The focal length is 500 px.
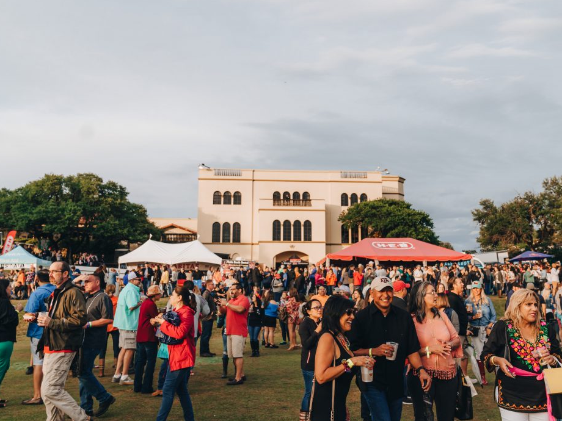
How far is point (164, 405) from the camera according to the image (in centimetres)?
553

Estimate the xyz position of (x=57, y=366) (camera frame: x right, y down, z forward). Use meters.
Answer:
(-2.33, 1.64, 5.41)

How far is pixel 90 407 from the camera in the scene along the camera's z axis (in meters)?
6.53

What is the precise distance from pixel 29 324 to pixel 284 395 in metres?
4.07

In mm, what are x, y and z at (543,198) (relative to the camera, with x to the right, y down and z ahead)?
(29148, -1312, 53767)

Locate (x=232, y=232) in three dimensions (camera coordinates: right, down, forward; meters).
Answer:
(-5.29, 2.40, 55.52)

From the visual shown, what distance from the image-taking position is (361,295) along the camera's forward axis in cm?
1111

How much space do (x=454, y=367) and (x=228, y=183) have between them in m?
52.3

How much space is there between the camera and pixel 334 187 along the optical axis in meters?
56.4

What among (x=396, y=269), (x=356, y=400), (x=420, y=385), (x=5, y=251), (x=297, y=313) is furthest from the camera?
(x=5, y=251)

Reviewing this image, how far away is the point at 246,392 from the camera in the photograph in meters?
7.96

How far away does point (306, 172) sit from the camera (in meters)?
56.8

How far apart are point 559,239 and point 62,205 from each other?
49.3m

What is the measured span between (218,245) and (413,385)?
168 feet

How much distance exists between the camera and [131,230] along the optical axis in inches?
1991

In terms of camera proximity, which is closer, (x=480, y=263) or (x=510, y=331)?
(x=510, y=331)

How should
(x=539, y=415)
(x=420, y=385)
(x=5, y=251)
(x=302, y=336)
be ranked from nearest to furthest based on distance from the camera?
(x=539, y=415) → (x=420, y=385) → (x=302, y=336) → (x=5, y=251)

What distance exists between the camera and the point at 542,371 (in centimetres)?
378

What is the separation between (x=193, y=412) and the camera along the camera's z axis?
649 cm

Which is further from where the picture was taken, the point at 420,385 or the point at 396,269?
the point at 396,269

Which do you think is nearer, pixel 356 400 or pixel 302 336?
pixel 302 336

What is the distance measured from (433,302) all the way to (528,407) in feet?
3.97

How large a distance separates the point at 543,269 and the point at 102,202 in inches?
1594
